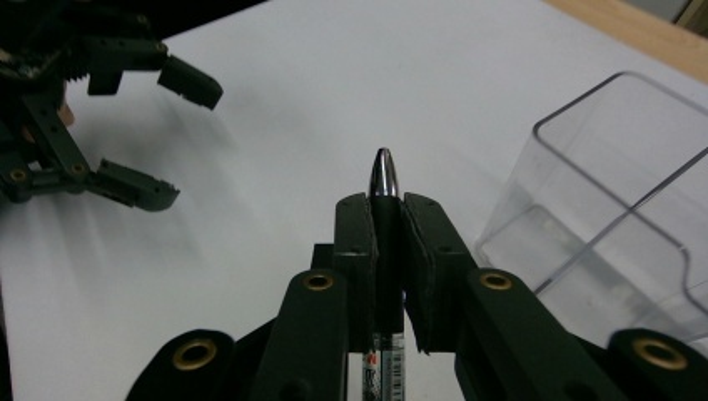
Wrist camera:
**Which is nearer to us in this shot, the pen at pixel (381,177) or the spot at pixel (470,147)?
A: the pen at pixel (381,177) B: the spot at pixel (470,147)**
A

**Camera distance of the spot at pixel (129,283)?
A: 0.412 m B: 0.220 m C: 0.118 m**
B

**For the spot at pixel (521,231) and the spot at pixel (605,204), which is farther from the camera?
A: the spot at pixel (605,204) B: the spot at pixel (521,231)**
B

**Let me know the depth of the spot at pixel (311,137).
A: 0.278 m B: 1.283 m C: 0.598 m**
A

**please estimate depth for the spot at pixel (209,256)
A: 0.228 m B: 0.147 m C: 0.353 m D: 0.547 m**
A

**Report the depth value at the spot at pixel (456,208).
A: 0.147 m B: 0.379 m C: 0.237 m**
C

